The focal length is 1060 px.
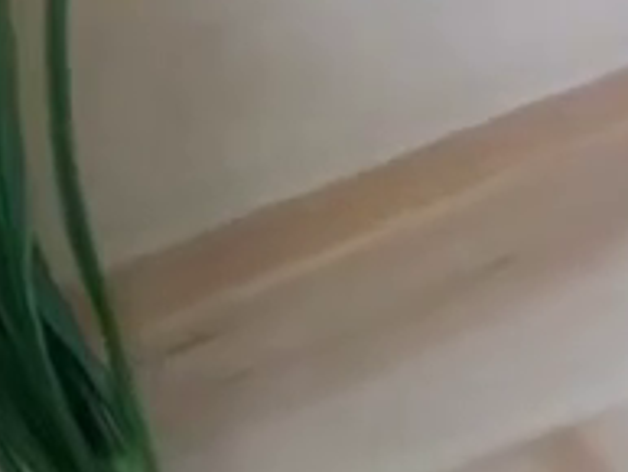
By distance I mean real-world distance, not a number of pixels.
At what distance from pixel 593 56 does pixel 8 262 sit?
8.0cm

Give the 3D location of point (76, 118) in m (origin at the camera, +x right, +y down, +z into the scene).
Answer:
(-0.030, -0.015, 0.132)

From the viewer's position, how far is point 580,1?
0.475 feet

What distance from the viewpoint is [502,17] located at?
0.469 feet

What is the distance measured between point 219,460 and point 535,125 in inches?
2.50

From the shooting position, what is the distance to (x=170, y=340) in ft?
0.48

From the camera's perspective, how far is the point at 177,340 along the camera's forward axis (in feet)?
0.48

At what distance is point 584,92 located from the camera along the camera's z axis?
149 millimetres

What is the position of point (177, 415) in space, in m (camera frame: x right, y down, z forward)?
(-0.020, 0.026, 0.150)

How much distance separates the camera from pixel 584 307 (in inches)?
6.34

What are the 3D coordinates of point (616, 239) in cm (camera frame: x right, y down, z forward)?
(4.1, 0.1, 15.9)

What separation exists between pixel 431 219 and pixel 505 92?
1.9 cm

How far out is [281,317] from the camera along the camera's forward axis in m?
0.15

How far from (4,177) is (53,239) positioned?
0.064ft

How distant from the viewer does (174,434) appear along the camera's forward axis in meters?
0.15

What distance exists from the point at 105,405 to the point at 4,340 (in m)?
0.02

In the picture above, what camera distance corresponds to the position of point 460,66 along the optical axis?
0.471ft

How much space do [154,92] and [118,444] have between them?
47mm
